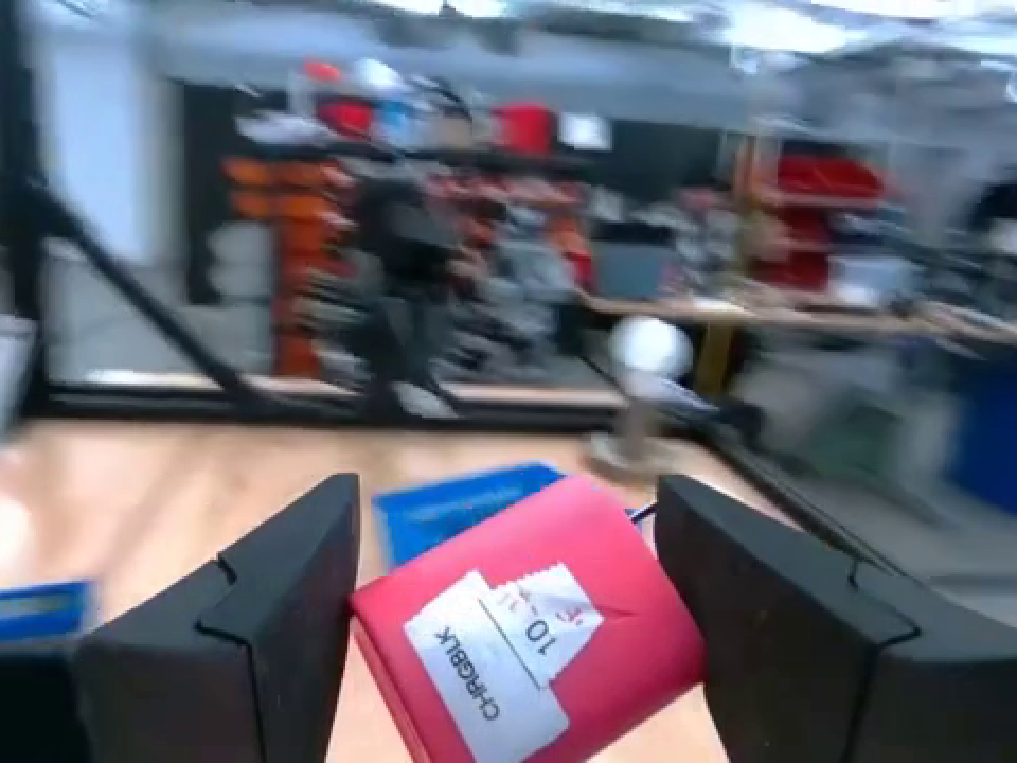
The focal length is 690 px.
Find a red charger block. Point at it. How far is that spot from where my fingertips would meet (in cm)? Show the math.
Where the fingertips would meet: at (508, 502), depth ≈ 10.9 cm
Red charger block: at (530, 639), depth ≈ 8.1 cm
Ahead = object depth − fingertip depth = 8.1 − 10.9 = -2.8 cm
Right of the fingertips ≈ 0.0 cm
Down from the fingertips ≈ 1.1 cm
Distance = √(ahead² + right² + down²) = √((-2.8)² + 0.0² + 1.1²) = 3.0 cm
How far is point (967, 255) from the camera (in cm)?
332.2
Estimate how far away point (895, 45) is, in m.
3.73
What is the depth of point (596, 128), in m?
3.58
